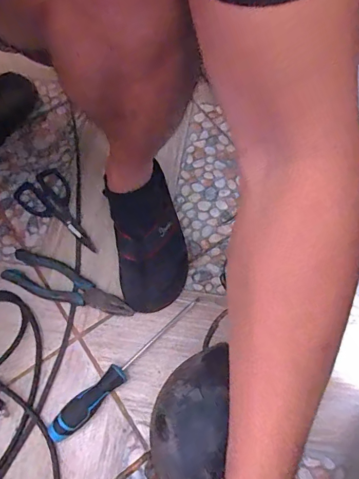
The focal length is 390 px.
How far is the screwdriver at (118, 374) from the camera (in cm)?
52.6
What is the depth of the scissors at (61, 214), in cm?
63.5
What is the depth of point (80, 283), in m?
0.563
